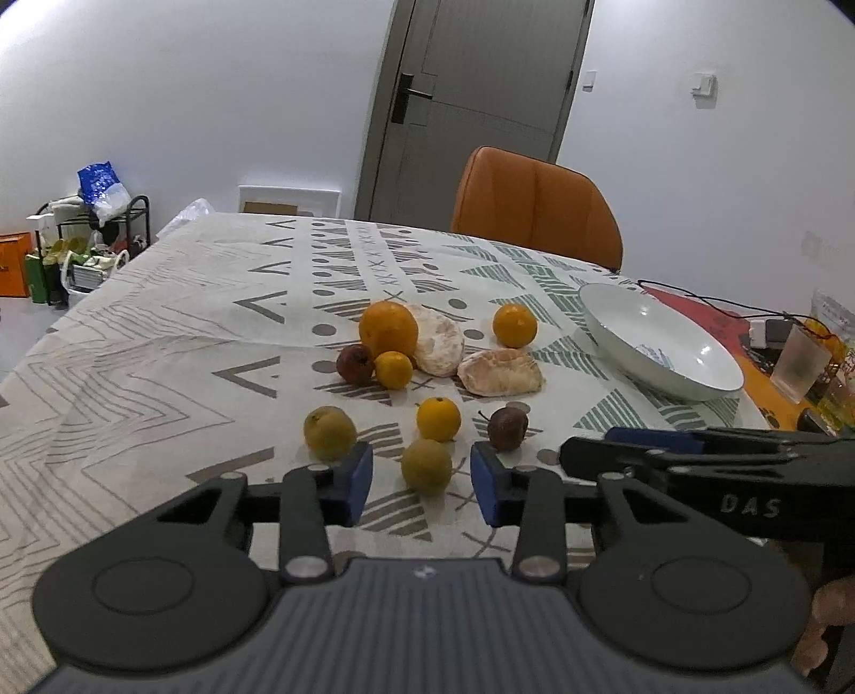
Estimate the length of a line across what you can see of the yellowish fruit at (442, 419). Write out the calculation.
Actual size ~ 2.5 cm
Edges: (416, 419), (460, 419)
Size in pixels = 460 - 416 = 44 px
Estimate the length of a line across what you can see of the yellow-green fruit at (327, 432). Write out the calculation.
Actual size ~ 2.5 cm
Edges: (309, 449), (347, 415)
Size in pixels = sqrt((347 - 309)**2 + (449 - 415)**2) = 51 px
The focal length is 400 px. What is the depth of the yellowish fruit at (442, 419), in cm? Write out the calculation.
Distance from the camera = focal length * actual size / size in pixels = 400 * 2.5 / 44 = 22.7 cm
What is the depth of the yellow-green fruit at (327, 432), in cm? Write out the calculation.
Distance from the camera = focal length * actual size / size in pixels = 400 * 2.5 / 51 = 19.6 cm
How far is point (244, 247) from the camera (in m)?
0.408
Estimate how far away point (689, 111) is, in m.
0.882
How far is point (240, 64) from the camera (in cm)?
120.7
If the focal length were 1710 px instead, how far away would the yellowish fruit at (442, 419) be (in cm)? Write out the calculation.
Distance from the camera = focal length * actual size / size in pixels = 1710 * 2.5 / 44 = 97.2 cm
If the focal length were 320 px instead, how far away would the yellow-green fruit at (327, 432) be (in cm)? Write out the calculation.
Distance from the camera = focal length * actual size / size in pixels = 320 * 2.5 / 51 = 15.7 cm
